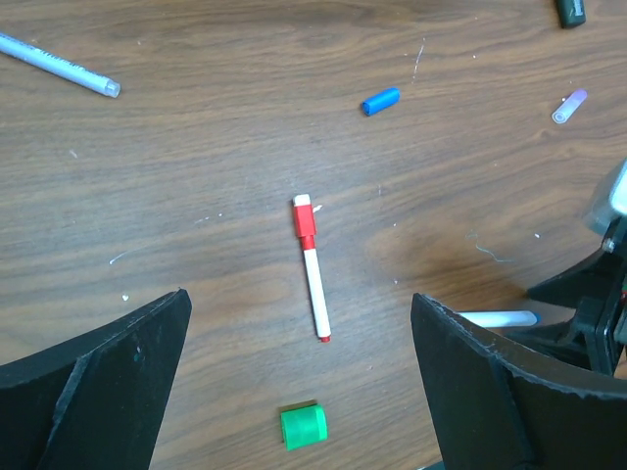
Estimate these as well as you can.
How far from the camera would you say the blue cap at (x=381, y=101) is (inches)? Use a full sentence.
Along the camera's viewing axis, the blue cap at (x=381, y=101) is 12.1 in out.
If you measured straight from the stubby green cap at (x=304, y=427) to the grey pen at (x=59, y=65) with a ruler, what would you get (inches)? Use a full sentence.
From the stubby green cap at (x=304, y=427) to the grey pen at (x=59, y=65) it is 11.7 in.
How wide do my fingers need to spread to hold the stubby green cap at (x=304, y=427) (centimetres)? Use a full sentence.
The stubby green cap at (x=304, y=427) measures 3.3 cm across.
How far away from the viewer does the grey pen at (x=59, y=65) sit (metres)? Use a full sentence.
Measured from the camera, the grey pen at (x=59, y=65) is 0.249 m away.
